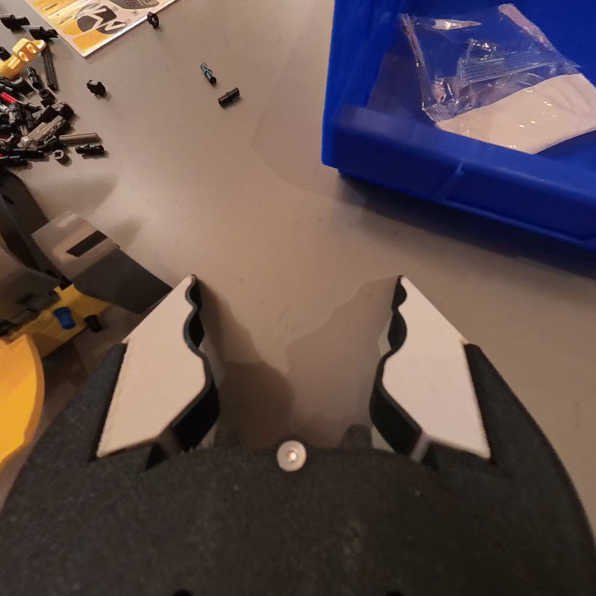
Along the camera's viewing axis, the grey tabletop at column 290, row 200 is 16.2 cm out.
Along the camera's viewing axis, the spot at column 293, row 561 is 3.9 cm out.
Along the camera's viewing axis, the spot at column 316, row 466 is 5.1 cm out.
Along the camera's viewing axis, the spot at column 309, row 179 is 16.5 cm out.
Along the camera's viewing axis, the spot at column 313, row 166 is 16.7 cm out.
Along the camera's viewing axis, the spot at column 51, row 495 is 4.9 cm out.
